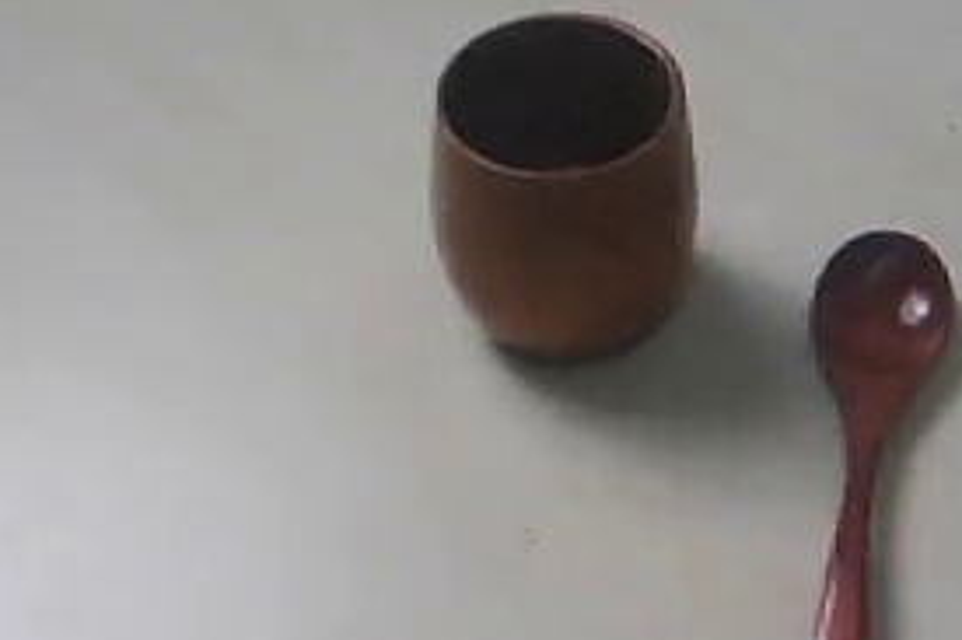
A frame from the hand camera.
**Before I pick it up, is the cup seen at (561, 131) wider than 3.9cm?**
Yes

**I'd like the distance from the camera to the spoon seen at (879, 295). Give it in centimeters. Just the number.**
50.3

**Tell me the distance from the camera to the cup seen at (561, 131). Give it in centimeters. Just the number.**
49.7

